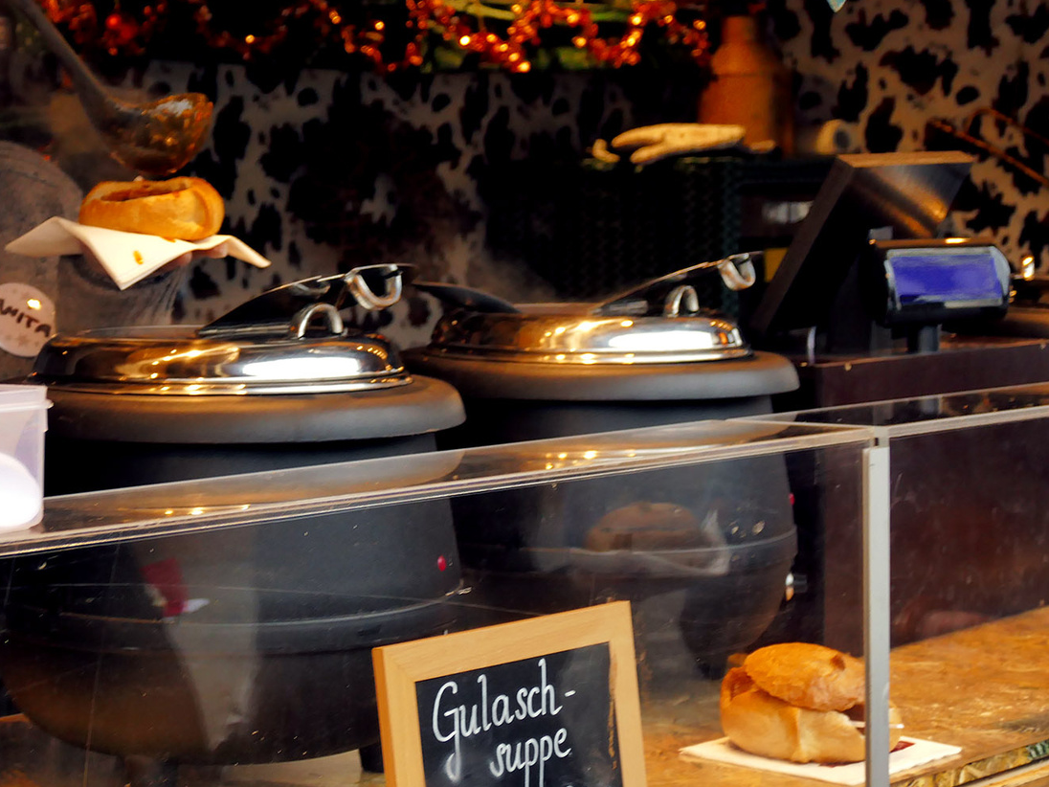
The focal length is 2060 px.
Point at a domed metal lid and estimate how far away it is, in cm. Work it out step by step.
Pixel: (243, 348)
Edge pixels: (38, 372), (396, 299)
Span in pixels = √((396 - 38)² + (372 - 299)²) = 365 px
Actual span ≈ 30.5 cm
Distance = focal length × actual span / span in pixels = 2060 × 30.5 / 365 = 172.1 cm
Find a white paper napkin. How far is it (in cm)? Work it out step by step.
Pixel: (825, 771)
Edge pixels: (681, 753), (957, 753)
Span in pixels = 957 - 681 = 276 px
Actual span ≈ 22.4 cm
Distance = focal length × actual span / span in pixels = 2060 × 22.4 / 276 = 167.2 cm
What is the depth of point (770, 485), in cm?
169.7
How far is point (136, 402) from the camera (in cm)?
166.2
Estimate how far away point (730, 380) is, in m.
1.92
